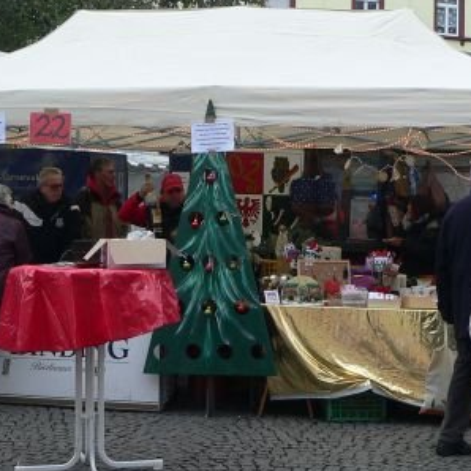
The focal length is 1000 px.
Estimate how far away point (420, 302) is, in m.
7.270
